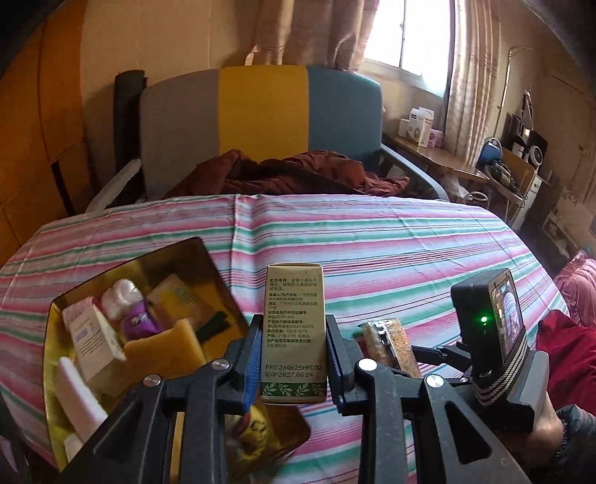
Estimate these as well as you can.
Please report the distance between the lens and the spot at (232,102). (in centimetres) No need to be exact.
76 cm
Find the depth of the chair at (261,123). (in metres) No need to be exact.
0.82 m
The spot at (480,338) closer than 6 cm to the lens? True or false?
false
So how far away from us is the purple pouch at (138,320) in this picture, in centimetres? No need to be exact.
22 cm
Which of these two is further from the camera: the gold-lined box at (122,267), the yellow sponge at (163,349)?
the gold-lined box
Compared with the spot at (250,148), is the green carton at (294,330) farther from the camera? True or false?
false
